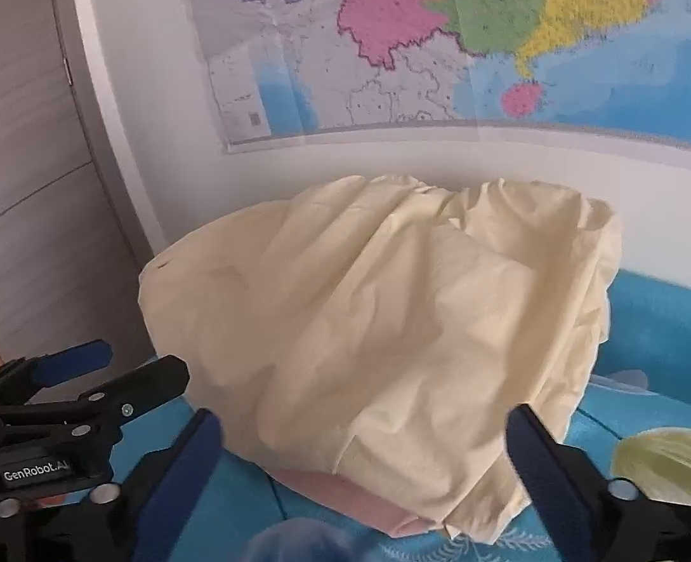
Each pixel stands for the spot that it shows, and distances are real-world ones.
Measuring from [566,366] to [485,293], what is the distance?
53 mm

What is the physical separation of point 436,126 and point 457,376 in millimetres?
269

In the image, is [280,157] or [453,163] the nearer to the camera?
[453,163]

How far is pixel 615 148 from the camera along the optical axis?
0.778ft

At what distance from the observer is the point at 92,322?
105.6 cm

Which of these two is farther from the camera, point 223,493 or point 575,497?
point 223,493

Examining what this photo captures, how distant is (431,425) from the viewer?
0.483 feet

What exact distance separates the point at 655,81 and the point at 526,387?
0.23 metres

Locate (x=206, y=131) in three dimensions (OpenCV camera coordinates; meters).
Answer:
(-0.243, -0.263, 0.622)

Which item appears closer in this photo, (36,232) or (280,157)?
(280,157)

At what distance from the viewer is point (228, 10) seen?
407 millimetres

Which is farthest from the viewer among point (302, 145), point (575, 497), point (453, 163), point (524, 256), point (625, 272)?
point (302, 145)

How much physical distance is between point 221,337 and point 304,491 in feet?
0.35

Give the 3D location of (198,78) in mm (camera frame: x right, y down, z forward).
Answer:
(-239, -331, 543)

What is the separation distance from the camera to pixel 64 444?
0.305 ft

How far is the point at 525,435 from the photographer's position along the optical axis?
0.09 m

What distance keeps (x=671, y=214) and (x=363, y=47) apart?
31.2 centimetres

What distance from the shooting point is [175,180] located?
843mm

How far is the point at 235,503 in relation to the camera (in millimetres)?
206

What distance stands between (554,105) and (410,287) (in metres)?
0.20

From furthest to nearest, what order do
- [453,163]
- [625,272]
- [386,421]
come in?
1. [453,163]
2. [625,272]
3. [386,421]

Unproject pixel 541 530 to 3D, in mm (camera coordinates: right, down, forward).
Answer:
(101, 127, 152)

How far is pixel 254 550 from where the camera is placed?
0.18m
